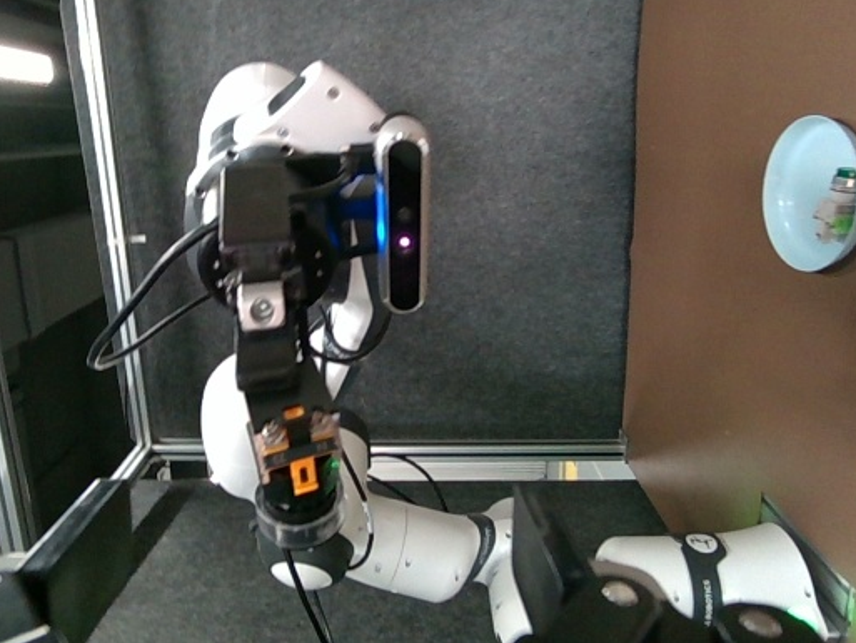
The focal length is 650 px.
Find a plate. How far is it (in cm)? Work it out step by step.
Position in the image: (818, 207)
Endpoints: (817, 116), (817, 269)
Apparent size = 269 - 116 = 153 px
Real size: about 18.1 cm
Depth = focal length * real size / apparent size = 650 * 18.1 / 153 = 76.9 cm
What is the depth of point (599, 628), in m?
0.096
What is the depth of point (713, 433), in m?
1.078
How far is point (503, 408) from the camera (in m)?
1.609
